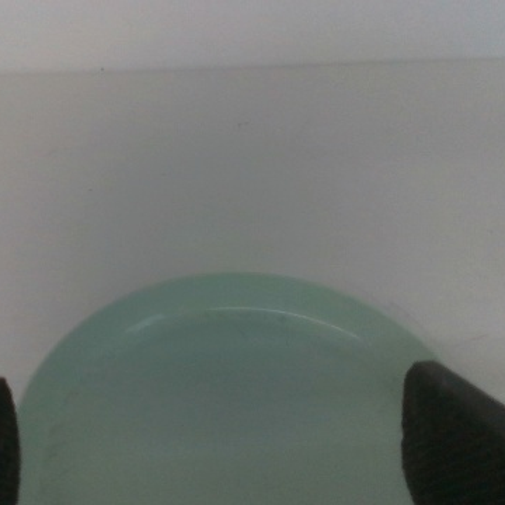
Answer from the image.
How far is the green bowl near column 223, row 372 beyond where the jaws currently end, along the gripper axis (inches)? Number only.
6.0
